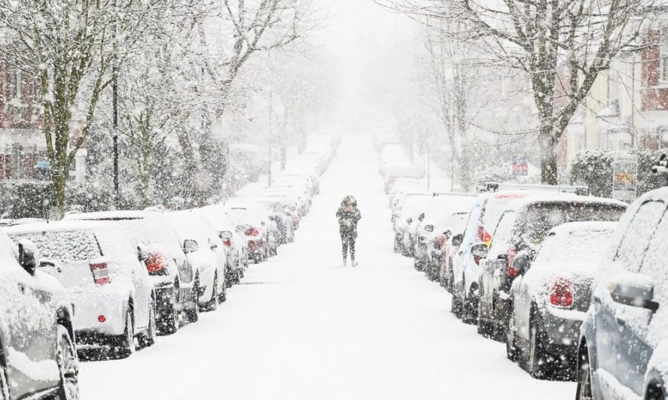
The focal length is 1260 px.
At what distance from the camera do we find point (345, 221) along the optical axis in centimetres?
3300

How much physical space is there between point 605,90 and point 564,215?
40.2 meters

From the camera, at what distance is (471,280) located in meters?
17.6

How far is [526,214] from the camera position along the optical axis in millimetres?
14657

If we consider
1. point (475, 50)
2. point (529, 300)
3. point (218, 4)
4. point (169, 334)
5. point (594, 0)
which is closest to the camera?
point (529, 300)

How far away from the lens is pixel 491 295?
50.4 ft

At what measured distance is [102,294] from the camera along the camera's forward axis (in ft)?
45.4

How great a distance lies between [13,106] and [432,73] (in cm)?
2947

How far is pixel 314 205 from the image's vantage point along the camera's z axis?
241 feet

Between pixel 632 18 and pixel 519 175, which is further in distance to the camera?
pixel 519 175

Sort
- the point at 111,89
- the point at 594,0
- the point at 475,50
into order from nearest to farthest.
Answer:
the point at 594,0, the point at 475,50, the point at 111,89

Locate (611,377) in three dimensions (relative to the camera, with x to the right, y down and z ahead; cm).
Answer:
(165, 106, 746)

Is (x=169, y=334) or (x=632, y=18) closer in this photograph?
(x=169, y=334)

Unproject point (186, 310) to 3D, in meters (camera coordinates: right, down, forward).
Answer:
(-2.21, 1.65, 18.88)

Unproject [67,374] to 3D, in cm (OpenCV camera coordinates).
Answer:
(-214, 141, 1015)

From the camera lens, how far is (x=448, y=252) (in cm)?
2287

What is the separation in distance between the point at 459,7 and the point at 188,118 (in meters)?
18.1

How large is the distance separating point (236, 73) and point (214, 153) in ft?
27.8

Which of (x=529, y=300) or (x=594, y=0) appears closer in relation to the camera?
(x=529, y=300)

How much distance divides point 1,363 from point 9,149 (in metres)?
37.5

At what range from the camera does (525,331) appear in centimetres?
1277

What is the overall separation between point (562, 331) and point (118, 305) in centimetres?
496

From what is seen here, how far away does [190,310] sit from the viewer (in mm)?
18880
